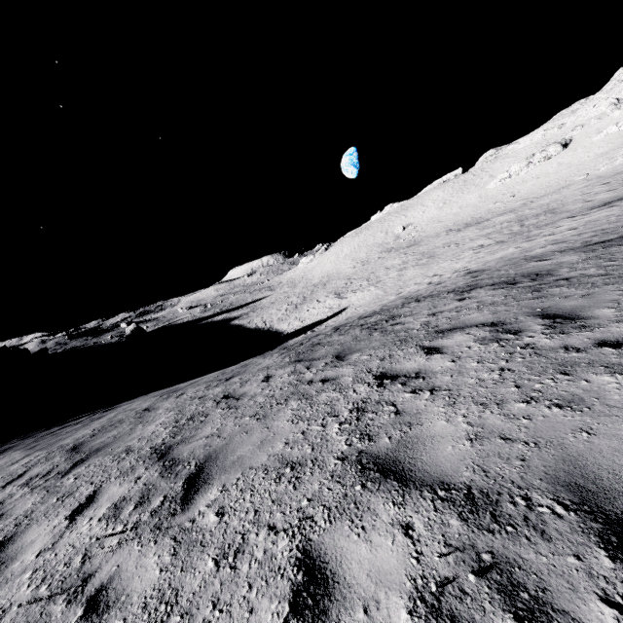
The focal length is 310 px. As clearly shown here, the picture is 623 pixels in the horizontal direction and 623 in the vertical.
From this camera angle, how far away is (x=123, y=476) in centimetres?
490

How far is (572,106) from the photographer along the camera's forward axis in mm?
64750

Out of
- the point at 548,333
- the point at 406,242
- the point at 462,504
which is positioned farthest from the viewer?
the point at 406,242

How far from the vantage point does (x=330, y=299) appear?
47.0 m

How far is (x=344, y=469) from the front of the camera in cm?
313

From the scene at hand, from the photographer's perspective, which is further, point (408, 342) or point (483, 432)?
point (408, 342)

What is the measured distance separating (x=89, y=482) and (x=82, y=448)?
2.85 m

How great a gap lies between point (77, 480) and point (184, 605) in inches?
177

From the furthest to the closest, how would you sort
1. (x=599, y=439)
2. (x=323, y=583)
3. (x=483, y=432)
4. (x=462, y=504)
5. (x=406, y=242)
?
(x=406, y=242), (x=483, y=432), (x=599, y=439), (x=462, y=504), (x=323, y=583)

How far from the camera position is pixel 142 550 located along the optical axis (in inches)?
121

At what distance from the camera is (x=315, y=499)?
2848 mm

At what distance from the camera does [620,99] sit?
48.5 m

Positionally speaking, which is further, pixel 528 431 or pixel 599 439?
pixel 528 431

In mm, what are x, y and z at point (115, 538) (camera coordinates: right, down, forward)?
(-2153, 2495, 3420)

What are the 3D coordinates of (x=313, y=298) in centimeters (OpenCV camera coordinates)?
(41, -222, 5269)

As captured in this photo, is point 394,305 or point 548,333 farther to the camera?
point 394,305

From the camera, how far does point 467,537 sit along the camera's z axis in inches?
79.7

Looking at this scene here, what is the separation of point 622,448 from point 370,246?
71716 millimetres

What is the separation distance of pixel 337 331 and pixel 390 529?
10547mm

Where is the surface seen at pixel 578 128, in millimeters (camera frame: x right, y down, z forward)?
(46081, -31644, 53719)

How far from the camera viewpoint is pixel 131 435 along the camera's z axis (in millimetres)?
7082

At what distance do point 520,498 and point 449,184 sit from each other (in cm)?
8342

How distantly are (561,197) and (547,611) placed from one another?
4858cm
